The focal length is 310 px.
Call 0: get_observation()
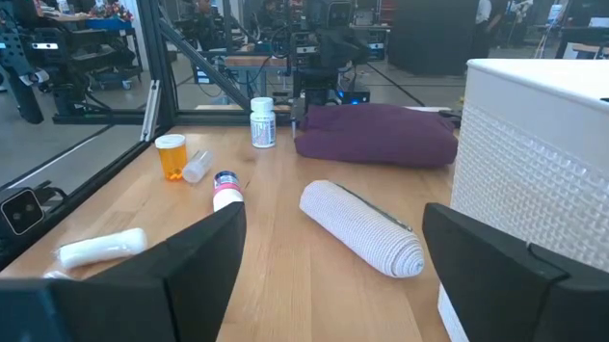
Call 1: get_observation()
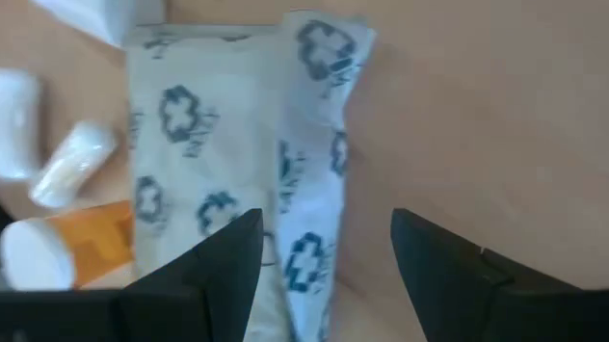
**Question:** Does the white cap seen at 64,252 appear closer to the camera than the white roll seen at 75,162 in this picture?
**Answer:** yes

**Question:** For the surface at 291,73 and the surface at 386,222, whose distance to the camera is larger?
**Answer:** It would be the surface at 386,222.

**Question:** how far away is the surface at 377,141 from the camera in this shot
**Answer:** Close to 0.141 meters.

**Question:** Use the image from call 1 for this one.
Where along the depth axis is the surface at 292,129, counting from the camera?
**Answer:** I'd estimate 0.104 meters.

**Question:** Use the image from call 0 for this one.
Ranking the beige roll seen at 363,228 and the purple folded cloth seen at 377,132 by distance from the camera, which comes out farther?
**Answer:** The purple folded cloth is further away.

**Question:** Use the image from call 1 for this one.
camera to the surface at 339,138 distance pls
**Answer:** Somewhere near 0.111 meters.

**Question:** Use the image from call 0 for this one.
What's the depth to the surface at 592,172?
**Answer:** Roughly 0.124 meters.

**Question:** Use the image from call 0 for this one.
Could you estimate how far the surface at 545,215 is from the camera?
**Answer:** About 0.152 meters.

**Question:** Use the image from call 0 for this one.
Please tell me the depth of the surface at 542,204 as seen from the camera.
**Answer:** It's roughly 0.154 meters from the lens.

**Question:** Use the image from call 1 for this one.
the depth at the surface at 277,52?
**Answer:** The surface at 277,52 sits about 0.100 meters away.

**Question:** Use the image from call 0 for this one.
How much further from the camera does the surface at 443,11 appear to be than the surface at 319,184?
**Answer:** I'd say 3.894 meters.

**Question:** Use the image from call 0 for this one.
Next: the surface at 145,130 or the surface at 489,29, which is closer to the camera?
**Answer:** the surface at 145,130

